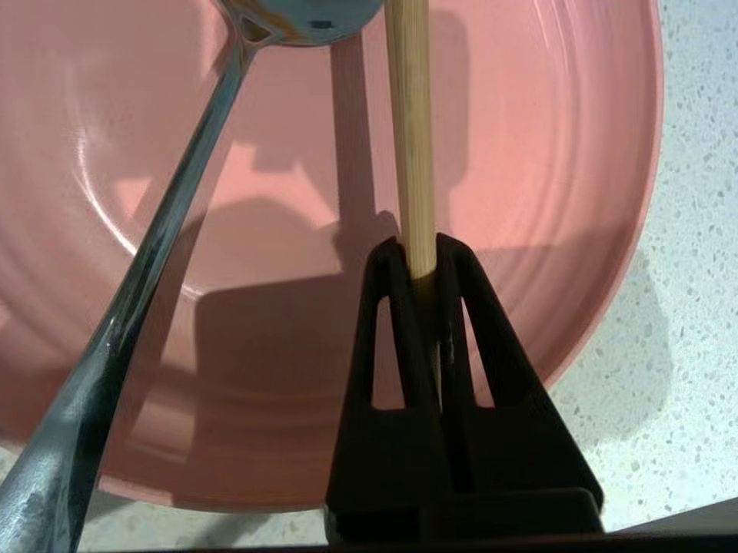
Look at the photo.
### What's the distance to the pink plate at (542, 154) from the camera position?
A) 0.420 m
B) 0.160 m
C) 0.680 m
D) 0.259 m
B

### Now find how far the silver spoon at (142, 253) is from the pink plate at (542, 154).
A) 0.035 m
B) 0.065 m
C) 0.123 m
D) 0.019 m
C

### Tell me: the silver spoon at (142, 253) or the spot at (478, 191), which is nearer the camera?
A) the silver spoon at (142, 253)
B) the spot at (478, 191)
A

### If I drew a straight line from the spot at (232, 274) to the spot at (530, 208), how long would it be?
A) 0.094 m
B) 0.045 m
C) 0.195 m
A

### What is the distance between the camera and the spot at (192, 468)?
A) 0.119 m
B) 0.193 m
A

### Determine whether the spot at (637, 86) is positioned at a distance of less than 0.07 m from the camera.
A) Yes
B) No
B

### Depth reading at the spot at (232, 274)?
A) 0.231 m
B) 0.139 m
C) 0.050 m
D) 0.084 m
B

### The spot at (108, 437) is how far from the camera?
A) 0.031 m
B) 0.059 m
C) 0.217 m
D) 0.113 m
D

